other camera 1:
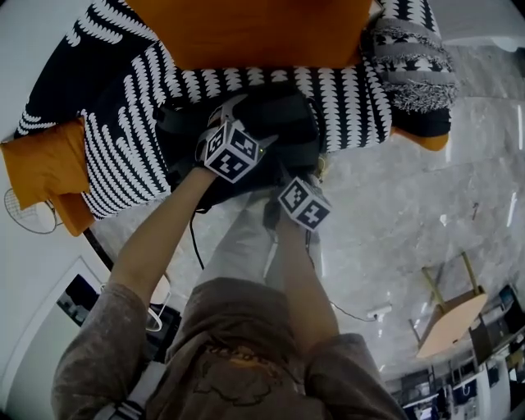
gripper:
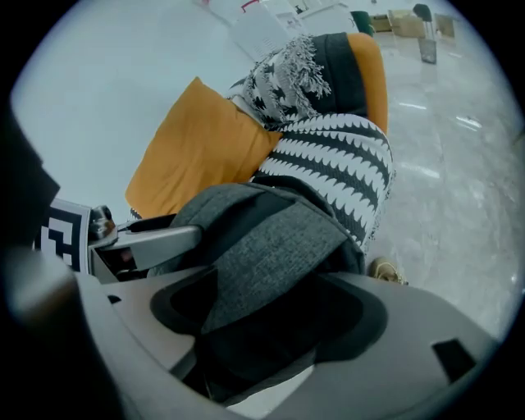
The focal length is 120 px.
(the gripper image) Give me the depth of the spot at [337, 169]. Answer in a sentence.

The spot at [337, 169] is at a depth of 19.2 cm.

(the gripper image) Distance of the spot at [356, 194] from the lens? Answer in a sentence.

The distance from the camera to the spot at [356, 194] is 16.8 cm.

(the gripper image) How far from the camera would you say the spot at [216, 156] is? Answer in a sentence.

The depth of the spot at [216, 156] is 27.7 cm.

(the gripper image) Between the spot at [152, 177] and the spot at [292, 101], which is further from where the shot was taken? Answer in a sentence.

Between the spot at [292, 101] and the spot at [152, 177], the object deeper in the scene is the spot at [152, 177].

